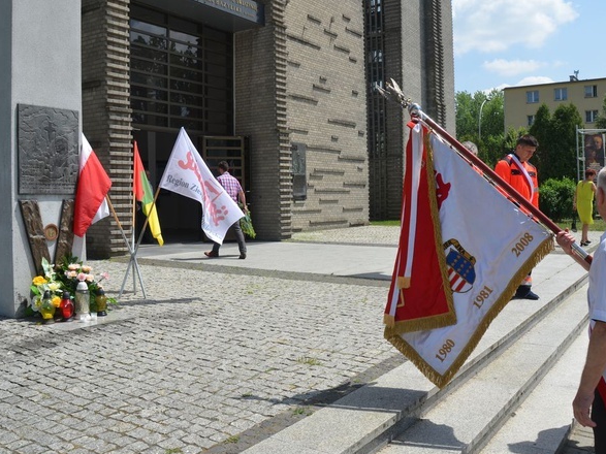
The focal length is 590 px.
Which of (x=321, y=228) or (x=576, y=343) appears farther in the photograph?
(x=321, y=228)

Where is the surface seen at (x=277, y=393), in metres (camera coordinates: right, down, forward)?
(-0.18, 1.19, 4.21)

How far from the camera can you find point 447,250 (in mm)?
3974

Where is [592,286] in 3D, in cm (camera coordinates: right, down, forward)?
(127, 26, 252)

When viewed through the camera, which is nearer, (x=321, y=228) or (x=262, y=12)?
(x=262, y=12)

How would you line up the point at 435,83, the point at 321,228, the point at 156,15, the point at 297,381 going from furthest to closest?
1. the point at 435,83
2. the point at 321,228
3. the point at 156,15
4. the point at 297,381

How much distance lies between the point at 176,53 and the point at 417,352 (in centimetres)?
1418

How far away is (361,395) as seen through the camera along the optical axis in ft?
13.3

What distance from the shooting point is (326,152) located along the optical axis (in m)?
20.7

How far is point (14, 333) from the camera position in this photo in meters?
6.12

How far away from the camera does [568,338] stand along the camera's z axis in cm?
631

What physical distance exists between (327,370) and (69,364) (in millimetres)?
2172

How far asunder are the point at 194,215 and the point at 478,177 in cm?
1848

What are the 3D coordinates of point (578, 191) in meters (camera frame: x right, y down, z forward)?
(7.15, -0.92, 14.87)

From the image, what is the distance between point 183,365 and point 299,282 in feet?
15.4

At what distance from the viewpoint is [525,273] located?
3.80 metres

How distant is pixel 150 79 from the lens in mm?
15713

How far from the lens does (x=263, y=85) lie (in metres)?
17.1

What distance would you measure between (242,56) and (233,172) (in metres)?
3.56

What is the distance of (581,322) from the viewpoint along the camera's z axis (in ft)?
23.0

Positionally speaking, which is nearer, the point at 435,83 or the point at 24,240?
the point at 24,240

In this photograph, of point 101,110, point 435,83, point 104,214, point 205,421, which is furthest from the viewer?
point 435,83

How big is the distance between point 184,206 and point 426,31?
1666 cm
